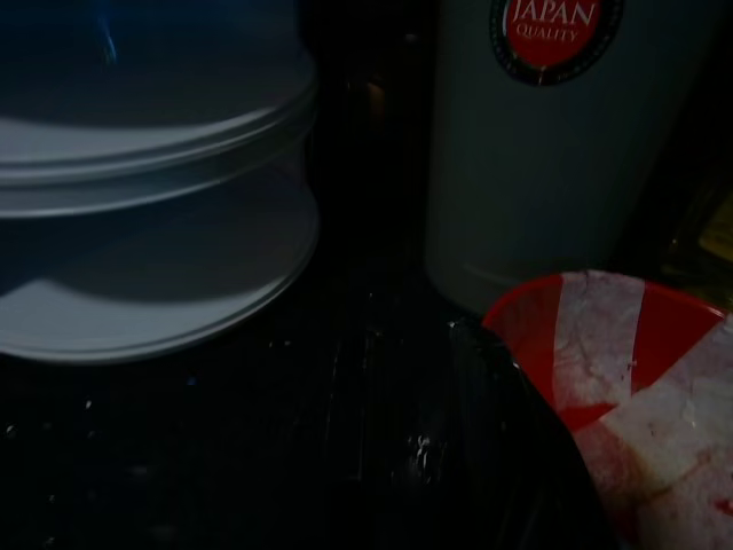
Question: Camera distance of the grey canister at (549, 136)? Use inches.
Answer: Approx. 8.1 inches

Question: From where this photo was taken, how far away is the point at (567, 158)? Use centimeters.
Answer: Approx. 21.1 centimeters

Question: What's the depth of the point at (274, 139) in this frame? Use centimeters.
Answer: Approx. 22.1 centimeters

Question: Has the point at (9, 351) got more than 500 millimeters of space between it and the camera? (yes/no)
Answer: No

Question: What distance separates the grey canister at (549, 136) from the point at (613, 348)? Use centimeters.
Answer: Approx. 9.6 centimeters

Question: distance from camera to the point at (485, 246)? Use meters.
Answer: Approx. 0.256 meters

